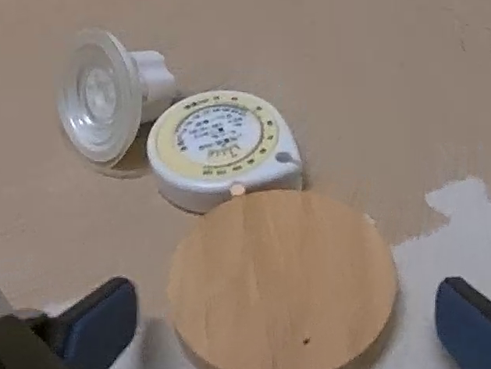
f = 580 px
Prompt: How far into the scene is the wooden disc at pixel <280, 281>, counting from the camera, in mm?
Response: 164 mm

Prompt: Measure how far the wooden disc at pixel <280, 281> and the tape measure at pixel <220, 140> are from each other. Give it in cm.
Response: 6.5 cm

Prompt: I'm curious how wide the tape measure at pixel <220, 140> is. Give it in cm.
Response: 5.2 cm

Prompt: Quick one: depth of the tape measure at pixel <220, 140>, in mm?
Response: 210 mm

